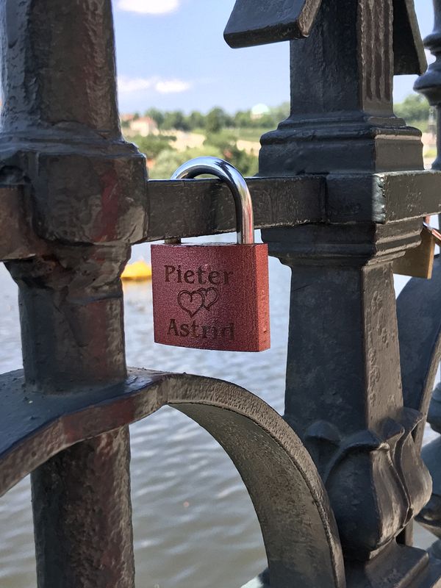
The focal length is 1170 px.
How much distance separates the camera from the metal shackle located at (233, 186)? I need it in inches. approx. 16.4 in
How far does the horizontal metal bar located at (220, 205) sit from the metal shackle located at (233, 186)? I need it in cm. approx. 0.8 cm
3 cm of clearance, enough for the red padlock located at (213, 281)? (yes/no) no
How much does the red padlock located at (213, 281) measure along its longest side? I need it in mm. approx. 67 mm
